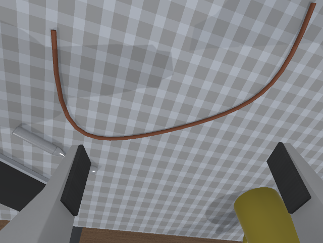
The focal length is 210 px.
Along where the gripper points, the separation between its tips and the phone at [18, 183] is 0.05 metres.
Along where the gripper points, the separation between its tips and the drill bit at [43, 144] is 0.07 metres.
